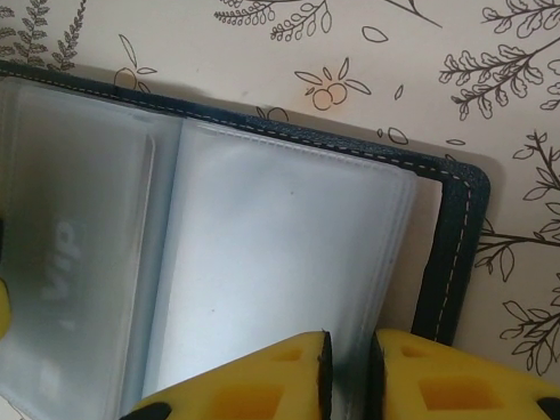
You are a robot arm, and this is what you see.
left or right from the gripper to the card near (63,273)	left
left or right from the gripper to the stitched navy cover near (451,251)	right
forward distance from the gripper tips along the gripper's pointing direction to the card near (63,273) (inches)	1.2
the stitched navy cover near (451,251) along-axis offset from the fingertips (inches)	0.3
